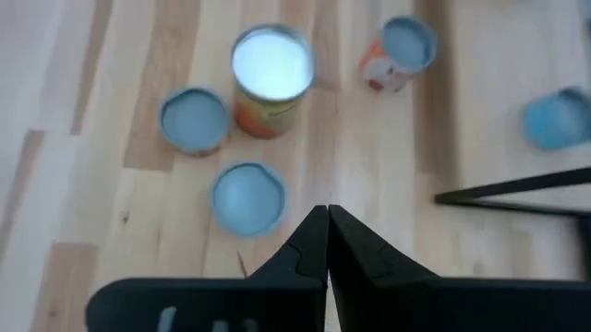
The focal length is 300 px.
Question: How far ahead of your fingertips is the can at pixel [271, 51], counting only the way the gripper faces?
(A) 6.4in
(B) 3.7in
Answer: A

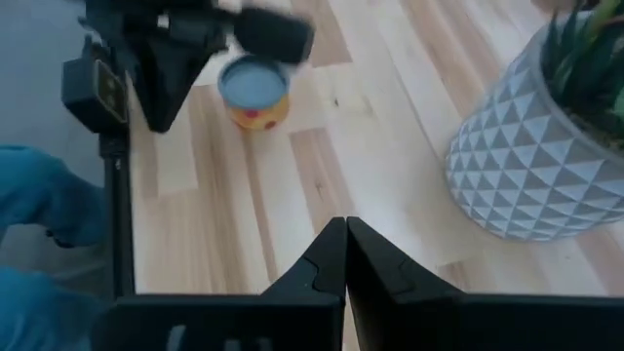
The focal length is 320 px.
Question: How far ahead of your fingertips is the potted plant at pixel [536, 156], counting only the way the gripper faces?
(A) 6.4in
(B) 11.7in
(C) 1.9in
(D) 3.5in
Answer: D

